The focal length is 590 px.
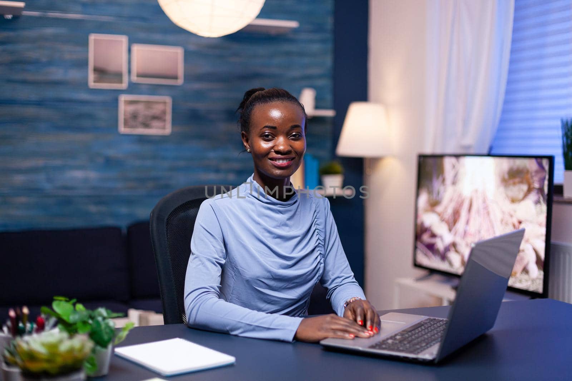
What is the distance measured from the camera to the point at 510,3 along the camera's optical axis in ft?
9.25

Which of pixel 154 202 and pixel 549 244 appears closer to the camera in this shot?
pixel 549 244

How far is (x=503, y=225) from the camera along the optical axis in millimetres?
2533

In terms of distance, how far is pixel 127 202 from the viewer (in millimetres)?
3658

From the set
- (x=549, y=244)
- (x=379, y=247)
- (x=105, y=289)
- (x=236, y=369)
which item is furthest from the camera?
(x=379, y=247)

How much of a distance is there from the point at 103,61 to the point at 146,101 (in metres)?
0.34

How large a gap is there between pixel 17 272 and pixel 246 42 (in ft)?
6.47

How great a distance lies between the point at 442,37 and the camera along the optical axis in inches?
125

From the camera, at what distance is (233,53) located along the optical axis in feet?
12.5

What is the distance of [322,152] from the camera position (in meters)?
4.07

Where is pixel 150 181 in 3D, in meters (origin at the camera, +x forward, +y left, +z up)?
(3.70, 0.85, 0.06)

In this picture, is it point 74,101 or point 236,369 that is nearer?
point 236,369

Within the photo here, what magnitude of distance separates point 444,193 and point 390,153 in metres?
0.95

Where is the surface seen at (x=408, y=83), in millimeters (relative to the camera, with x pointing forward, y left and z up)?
(3674, -766, 671)

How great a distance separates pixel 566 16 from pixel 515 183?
2.71ft

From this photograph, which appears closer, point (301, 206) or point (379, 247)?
point (301, 206)

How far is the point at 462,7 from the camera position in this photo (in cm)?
303

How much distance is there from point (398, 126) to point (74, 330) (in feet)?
10.2

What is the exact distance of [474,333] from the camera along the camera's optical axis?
3.94 ft

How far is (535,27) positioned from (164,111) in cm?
217

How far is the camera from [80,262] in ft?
10.9

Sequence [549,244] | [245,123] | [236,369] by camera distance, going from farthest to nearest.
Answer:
[549,244] → [245,123] → [236,369]

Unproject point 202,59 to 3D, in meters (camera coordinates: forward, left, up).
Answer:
(3.76, 0.54, 0.84)
